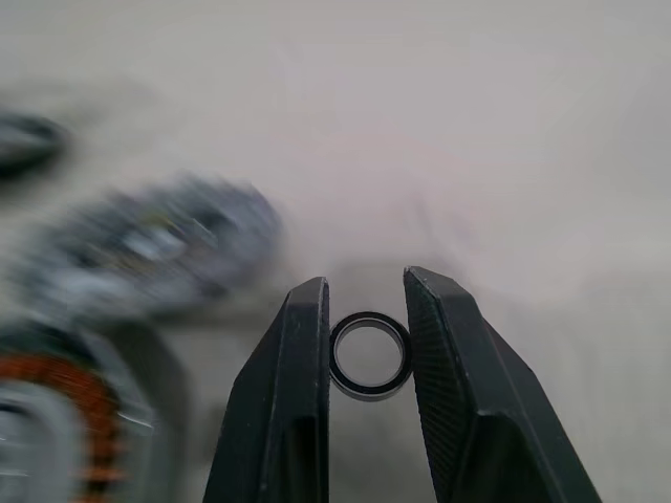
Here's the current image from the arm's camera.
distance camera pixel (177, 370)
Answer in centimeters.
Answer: roughly 13.1 centimeters
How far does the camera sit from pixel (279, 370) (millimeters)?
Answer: roughly 66 millimeters
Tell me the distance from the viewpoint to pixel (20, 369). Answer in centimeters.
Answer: roughly 11.5 centimeters
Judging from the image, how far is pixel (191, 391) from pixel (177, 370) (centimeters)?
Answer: roughly 0.9 centimeters
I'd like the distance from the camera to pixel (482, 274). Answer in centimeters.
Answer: roughly 14.6 centimeters
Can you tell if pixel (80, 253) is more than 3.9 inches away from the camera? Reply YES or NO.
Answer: YES
